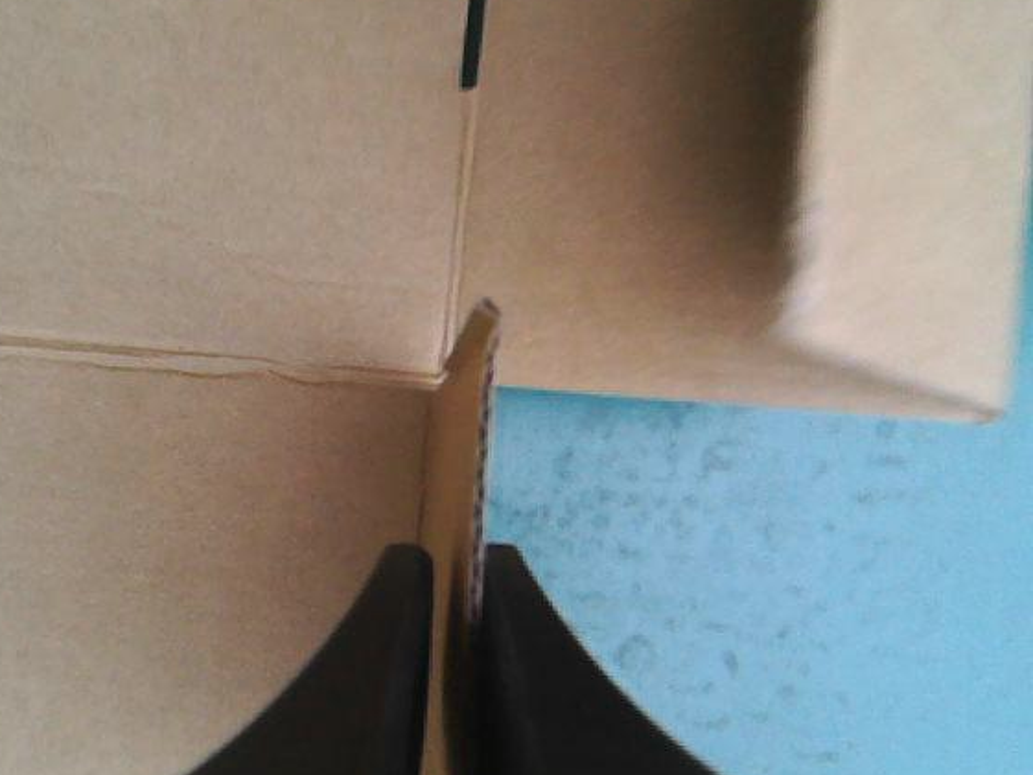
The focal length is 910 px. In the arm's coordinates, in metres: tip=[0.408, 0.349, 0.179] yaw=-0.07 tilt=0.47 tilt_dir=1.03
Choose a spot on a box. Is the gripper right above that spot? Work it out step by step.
Box: at (188, 221)
Going straight down, the gripper lands at: (366, 537)
Gap right in the picture ≈ -0.039 m
Gap up in the picture ≈ 0.066 m
Picture right, in the arm's axes = (cos(yaw), sin(yaw)) = (cos(-0.07), sin(-0.07)) = (0.998, -0.070)
Picture up, in the arm's axes = (-sin(yaw), cos(yaw)) = (0.070, 0.998)
Move = gap right · picture right + gap up · picture up = -0.039 · (0.998, -0.070) + 0.066 · (0.070, 0.998) = (-0.034, 0.069) m
Goal = tip + move = (0.408, 0.349) + (-0.034, 0.069) = (0.374, 0.418) m
Length of the move = √((-0.034)² + 0.069²) = 0.077 m
Lined up (within 0.02 m)? 0.077 ≥ 0.02, so no
